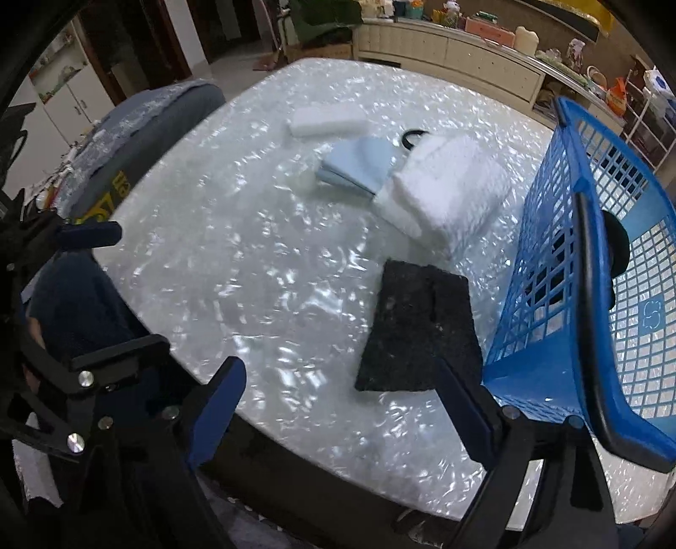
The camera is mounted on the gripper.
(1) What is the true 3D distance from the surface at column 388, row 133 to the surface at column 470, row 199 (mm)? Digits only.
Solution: 151
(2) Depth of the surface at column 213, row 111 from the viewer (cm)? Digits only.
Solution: 53.2
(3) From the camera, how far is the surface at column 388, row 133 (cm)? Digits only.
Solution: 27.0
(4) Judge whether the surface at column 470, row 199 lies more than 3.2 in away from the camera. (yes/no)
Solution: yes
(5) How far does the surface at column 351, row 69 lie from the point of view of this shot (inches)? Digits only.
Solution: 14.4
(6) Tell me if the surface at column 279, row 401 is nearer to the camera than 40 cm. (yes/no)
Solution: yes
